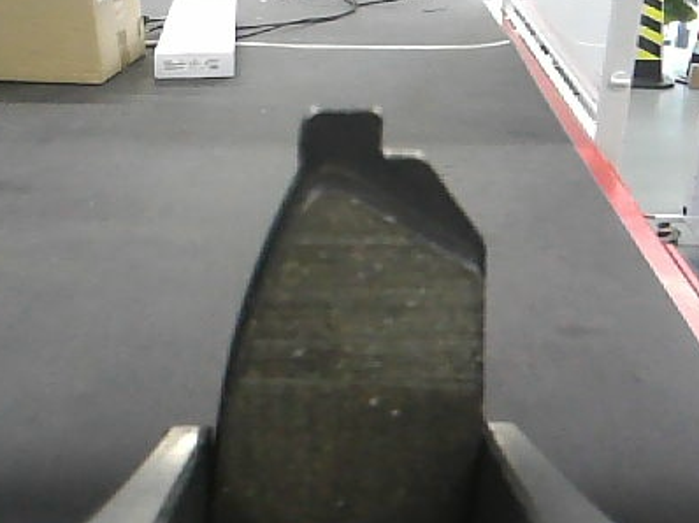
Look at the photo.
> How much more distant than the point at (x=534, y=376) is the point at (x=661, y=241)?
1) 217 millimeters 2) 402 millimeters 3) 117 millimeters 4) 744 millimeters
1
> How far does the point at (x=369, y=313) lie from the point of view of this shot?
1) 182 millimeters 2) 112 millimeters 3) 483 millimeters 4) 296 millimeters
2
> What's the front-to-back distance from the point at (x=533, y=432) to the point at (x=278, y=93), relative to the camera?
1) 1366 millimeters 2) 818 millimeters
2
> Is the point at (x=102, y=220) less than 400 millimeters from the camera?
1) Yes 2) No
2
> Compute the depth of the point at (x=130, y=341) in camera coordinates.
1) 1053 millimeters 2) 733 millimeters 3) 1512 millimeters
2
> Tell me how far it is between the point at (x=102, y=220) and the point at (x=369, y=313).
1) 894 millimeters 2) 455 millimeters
1
